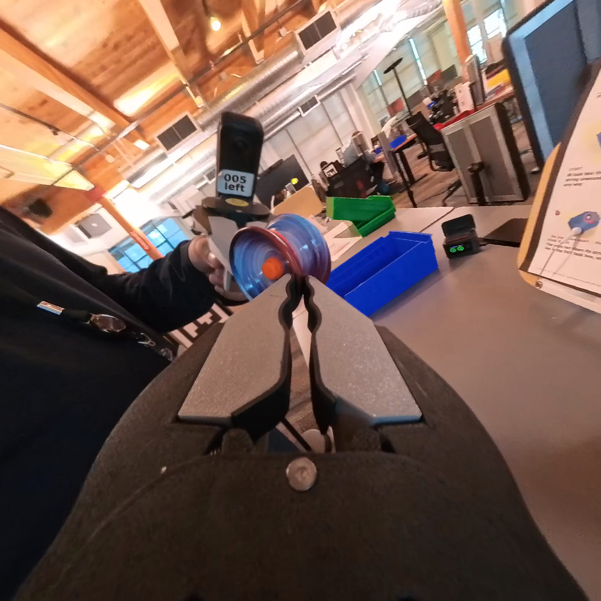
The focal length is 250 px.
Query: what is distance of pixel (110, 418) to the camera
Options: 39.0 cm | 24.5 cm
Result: 24.5 cm
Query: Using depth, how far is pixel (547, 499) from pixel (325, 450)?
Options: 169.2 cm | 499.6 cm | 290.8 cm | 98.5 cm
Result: 98.5 cm
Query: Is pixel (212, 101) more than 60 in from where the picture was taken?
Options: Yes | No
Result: Yes
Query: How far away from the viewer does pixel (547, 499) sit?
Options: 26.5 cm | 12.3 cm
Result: 26.5 cm
